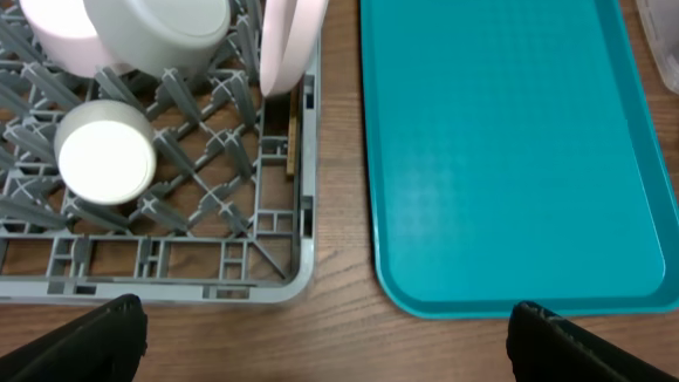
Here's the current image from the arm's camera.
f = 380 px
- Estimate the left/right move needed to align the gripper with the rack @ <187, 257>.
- Left 0.126m
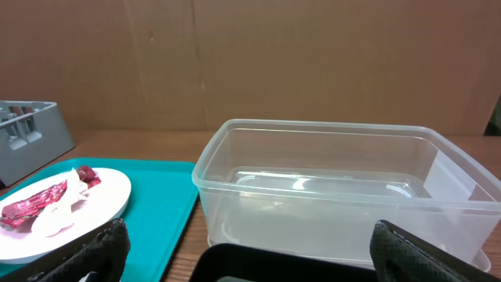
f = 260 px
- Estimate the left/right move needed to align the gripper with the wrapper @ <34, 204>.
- Left 0.302m
